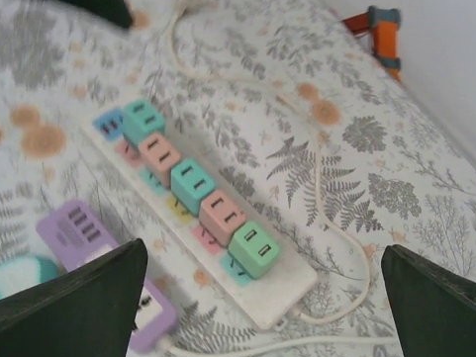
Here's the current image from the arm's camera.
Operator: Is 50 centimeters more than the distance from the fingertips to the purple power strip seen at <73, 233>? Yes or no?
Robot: yes
